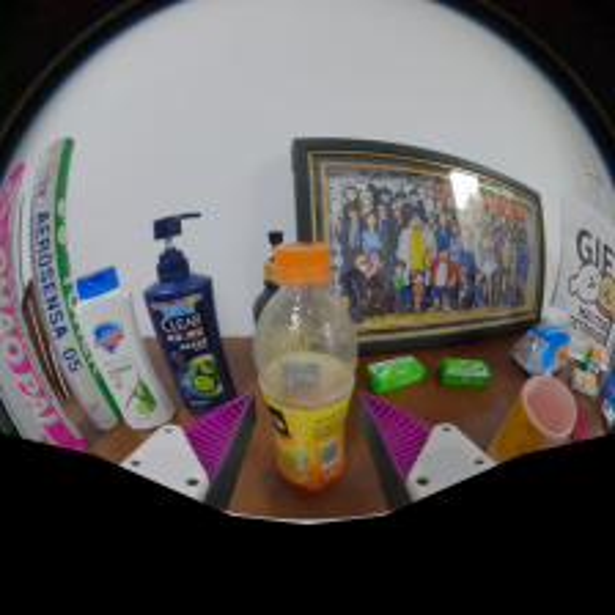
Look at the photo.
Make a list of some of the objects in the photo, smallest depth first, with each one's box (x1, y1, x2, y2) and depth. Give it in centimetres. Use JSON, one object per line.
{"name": "orange juice bottle", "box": [253, 244, 357, 491], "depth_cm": 12.5}
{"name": "white lotion bottle", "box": [74, 266, 176, 428], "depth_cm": 18.4}
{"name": "dark blue pump bottle", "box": [143, 214, 236, 415], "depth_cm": 21.6}
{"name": "black bottle", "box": [253, 231, 283, 324], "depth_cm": 27.3}
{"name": "green soap packet", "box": [439, 357, 491, 387], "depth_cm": 30.1}
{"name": "green soap packet", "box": [365, 354, 426, 393], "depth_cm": 31.0}
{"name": "framed group picture", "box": [291, 140, 544, 354], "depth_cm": 36.1}

